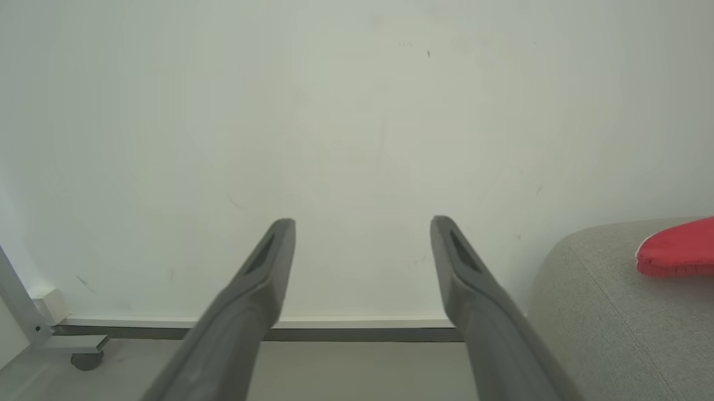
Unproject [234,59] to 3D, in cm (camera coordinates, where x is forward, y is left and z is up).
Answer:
(56.7, 20.1, 23.3)

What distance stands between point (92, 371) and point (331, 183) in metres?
0.702

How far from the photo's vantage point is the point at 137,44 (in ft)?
1.906

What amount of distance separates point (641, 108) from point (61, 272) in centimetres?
120.4

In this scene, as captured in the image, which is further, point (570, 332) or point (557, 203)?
point (557, 203)

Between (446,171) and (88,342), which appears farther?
(88,342)

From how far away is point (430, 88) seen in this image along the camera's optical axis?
0.536 metres

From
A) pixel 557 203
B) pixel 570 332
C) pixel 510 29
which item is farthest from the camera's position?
pixel 557 203

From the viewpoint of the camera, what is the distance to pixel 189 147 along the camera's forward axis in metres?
0.642

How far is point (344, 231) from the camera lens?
665 mm

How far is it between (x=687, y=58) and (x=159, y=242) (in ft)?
3.246

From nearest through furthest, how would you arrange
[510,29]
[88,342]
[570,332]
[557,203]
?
1. [570,332]
2. [510,29]
3. [557,203]
4. [88,342]

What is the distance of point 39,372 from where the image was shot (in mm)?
787

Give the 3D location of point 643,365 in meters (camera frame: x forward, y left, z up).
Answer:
(0.290, -0.257, -0.149)

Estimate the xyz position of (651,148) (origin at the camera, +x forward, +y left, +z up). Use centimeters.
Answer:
(51.5, -47.5, 8.3)

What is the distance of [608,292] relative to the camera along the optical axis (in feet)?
1.201

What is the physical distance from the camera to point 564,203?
57.4cm

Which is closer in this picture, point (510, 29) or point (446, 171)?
point (510, 29)

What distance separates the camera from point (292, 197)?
65.1 cm

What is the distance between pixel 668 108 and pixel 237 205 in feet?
2.460

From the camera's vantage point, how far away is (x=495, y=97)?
20.69 inches

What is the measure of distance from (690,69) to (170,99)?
2.747 feet

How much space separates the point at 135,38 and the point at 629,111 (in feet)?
2.664
